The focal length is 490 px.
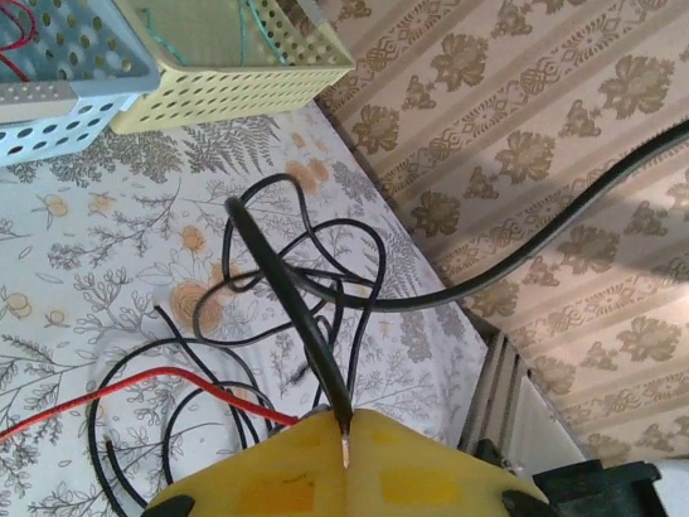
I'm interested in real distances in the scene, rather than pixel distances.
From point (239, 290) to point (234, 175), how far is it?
11.5cm

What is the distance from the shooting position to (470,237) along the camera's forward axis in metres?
0.666

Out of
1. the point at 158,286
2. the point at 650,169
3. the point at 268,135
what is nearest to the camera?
the point at 158,286

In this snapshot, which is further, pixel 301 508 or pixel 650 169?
pixel 650 169

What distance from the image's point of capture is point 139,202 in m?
0.337

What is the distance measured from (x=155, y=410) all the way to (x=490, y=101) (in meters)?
0.508

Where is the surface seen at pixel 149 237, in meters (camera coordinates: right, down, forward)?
(-0.132, -0.014, 0.330)

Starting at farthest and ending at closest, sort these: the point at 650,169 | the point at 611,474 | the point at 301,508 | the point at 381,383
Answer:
the point at 650,169, the point at 381,383, the point at 611,474, the point at 301,508

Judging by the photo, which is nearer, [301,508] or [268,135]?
[301,508]

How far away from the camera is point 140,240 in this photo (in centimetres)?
32.4

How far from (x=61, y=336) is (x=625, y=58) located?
0.586 metres

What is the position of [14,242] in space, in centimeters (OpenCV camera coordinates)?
(-17.9, -0.9, 26.2)

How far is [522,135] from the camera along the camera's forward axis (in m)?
0.594

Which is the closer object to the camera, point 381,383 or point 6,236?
point 6,236

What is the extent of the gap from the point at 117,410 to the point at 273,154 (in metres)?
0.299

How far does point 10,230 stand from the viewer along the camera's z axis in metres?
0.263

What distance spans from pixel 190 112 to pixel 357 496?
0.376m

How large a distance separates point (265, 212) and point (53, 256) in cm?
19.0

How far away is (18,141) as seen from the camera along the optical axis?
257mm

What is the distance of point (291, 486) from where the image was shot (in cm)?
7.0

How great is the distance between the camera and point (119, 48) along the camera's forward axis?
28.7cm

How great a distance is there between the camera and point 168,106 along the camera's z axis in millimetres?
350

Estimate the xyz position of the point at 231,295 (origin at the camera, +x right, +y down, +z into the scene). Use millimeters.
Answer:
(-83, 27, 359)
